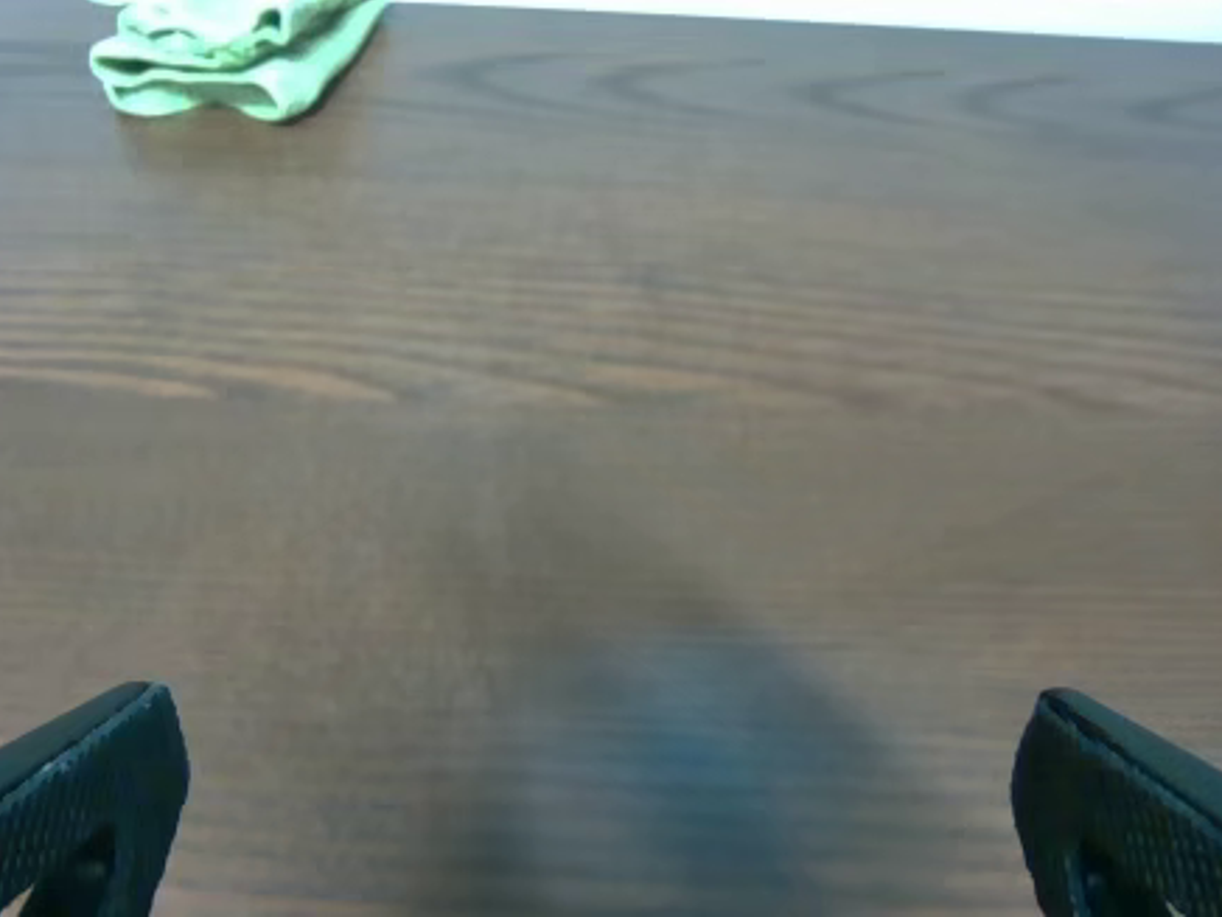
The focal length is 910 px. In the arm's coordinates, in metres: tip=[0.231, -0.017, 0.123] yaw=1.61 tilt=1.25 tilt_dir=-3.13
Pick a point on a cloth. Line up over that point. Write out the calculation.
Cloth: pixel (245, 29)
Spot straight below the gripper: below the image
Error right in the image ~ -0.159 m
Error up in the image ~ 0.391 m
Image right, in the arm's axes = (cos(yaw), sin(yaw)) = (cos(1.61), sin(1.61)) = (-0.039, 0.999)
Image up, in the arm's axes = (-sin(yaw), cos(yaw)) = (-0.999, -0.039)
Move = error right * image right + error up * image up = -0.159 * (-0.039, 0.999) + 0.391 * (-0.999, -0.039) = (-0.384, -0.174) m
Target = tip + move = (0.231, -0.017) + (-0.384, -0.174) = (-0.153, -0.191) m
Distance to move = sqrt((-0.384)**2 + (-0.174)**2) = 0.422 m
Lined up before moving (within 0.02 m)? 0.422 >= 0.02, so no
